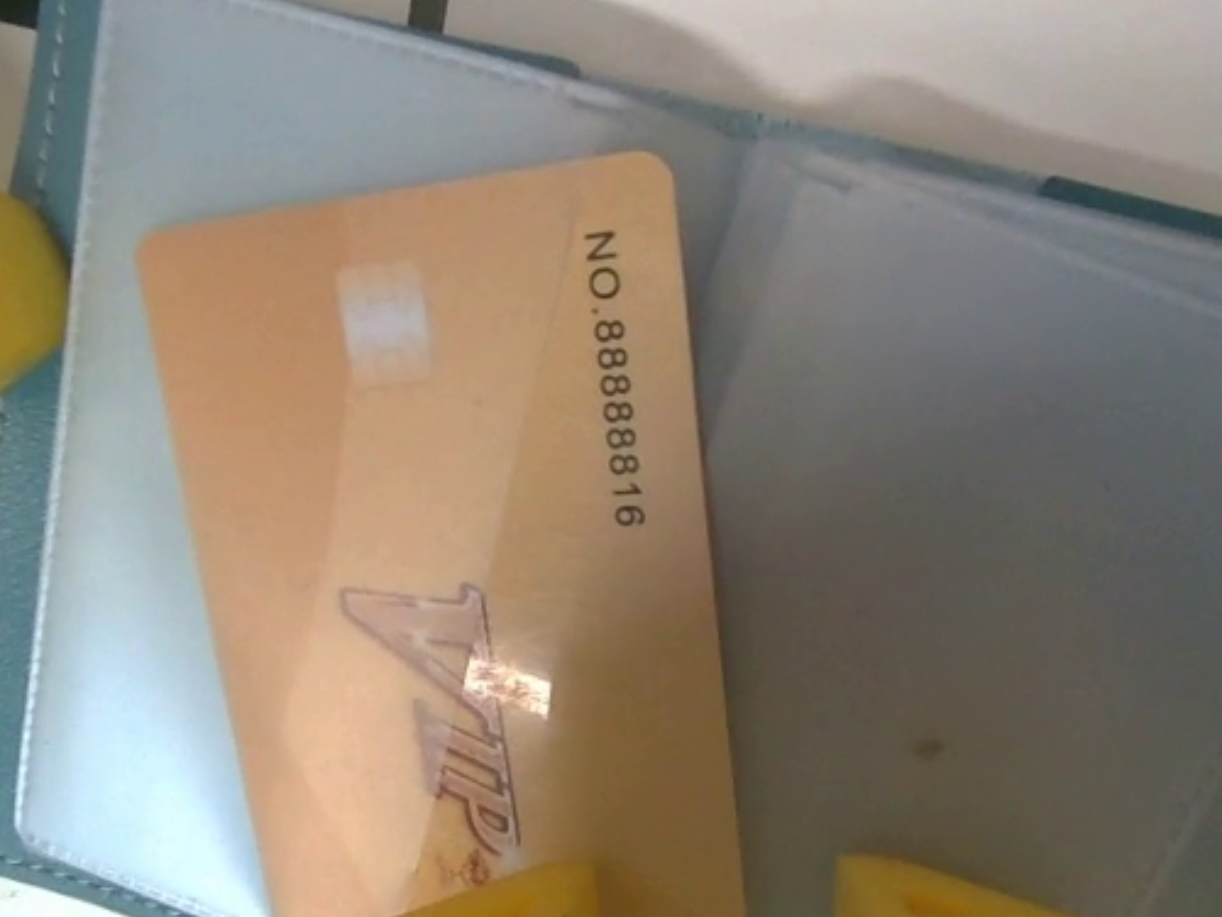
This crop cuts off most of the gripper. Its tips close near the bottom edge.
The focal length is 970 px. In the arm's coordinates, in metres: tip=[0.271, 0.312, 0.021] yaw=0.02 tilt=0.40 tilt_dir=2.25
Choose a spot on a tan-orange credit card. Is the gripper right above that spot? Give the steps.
Tan-orange credit card: pixel (441, 568)
Where the gripper would land: (718, 902)
Error right in the picture ≈ -0.026 m
Error up in the picture ≈ 0.033 m
Picture right, in the arm's axes = (cos(yaw), sin(yaw)) = (cos(0.02), sin(0.02)) = (1.000, 0.020)
Picture up, in the arm's axes = (-sin(yaw), cos(yaw)) = (-0.020, 1.000)
Move = error right * picture right + error up * picture up = -0.026 * (1.000, 0.020) + 0.033 * (-0.020, 1.000) = (-0.027, 0.032) m
New position = tip + move = (0.271, 0.312) + (-0.027, 0.032) = (0.244, 0.344) m
Distance to move = sqrt((-0.027)^2 + 0.032^2) = 0.042 m
Lined up (within 0.02 m)? 0.042 >= 0.02, so no
